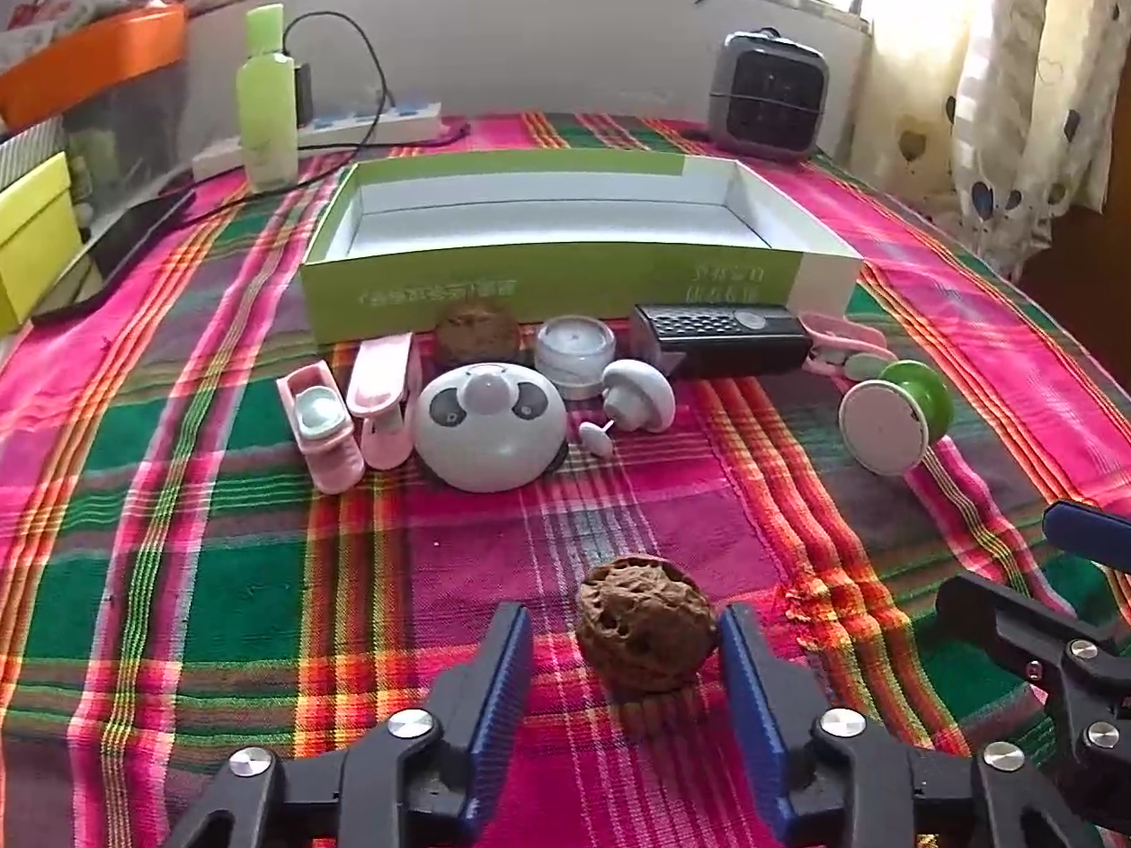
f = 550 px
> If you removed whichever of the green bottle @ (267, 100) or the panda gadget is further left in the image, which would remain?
the panda gadget
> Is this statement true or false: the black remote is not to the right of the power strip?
false
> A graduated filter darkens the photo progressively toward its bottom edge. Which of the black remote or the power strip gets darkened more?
the black remote
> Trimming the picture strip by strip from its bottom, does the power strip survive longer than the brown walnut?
yes
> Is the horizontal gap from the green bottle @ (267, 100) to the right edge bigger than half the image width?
yes
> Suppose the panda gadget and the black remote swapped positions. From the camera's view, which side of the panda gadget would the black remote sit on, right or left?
left
